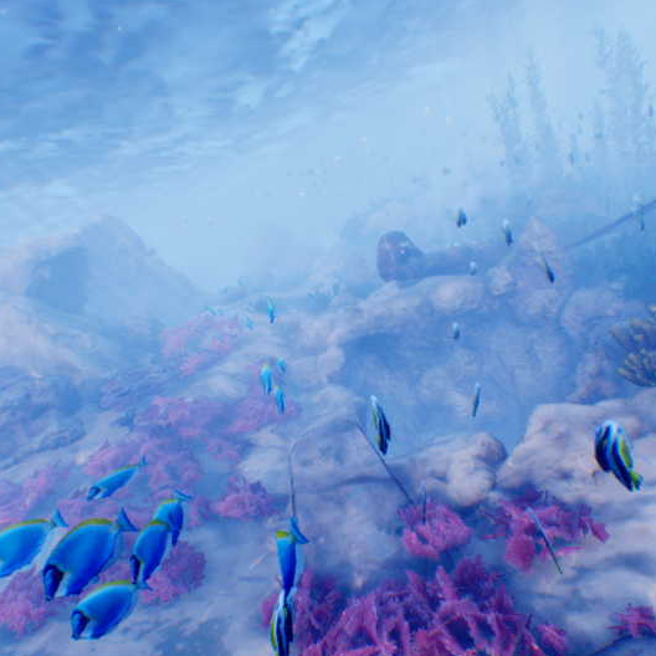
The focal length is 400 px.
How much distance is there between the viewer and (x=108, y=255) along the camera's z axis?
25.3 meters

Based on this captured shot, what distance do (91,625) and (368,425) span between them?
48.3 ft

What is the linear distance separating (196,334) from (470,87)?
206ft

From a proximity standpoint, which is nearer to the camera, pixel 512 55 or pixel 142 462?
pixel 142 462

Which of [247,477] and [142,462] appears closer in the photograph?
[142,462]

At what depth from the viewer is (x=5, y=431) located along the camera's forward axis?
463 inches

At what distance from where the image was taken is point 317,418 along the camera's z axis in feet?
43.3

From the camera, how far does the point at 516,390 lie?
576 inches

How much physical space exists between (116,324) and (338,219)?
40746mm

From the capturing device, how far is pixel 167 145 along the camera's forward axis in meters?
28.4

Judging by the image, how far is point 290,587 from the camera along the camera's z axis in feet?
8.07

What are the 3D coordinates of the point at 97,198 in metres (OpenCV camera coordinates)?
(-19.81, -10.99, 34.98)

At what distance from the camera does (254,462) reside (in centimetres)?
1128

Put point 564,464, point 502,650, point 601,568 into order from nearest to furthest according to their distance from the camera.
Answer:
1. point 502,650
2. point 601,568
3. point 564,464

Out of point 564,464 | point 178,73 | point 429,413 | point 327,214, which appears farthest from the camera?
point 327,214

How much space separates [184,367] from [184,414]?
11.5ft

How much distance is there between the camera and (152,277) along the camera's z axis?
27.6 metres

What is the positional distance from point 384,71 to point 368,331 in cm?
2559

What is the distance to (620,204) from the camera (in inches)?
811

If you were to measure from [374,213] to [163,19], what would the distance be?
68.7 ft

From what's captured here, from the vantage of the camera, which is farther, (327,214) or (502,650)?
(327,214)

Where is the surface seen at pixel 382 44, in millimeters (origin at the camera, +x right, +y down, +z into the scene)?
(3326, -17384, 25888)

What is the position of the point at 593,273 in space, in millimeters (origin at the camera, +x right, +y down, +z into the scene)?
(9106, -1796, 13855)
